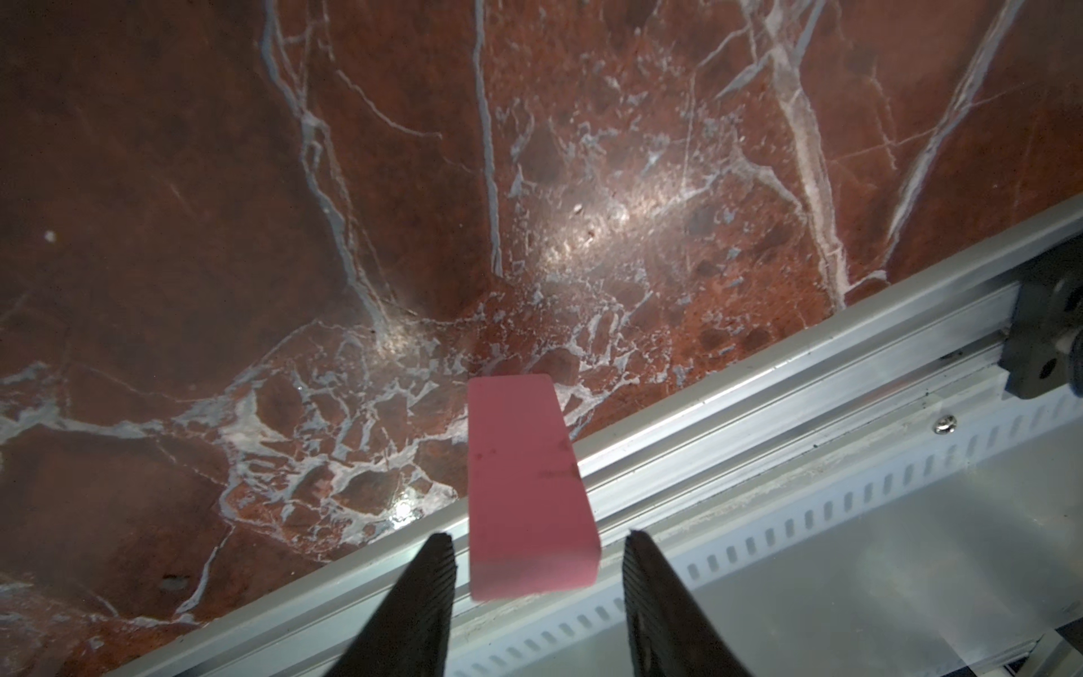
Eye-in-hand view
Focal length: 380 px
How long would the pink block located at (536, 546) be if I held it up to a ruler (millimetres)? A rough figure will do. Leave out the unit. 59
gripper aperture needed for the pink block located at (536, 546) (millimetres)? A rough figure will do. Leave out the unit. 28
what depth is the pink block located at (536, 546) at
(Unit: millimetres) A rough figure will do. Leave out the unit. 83
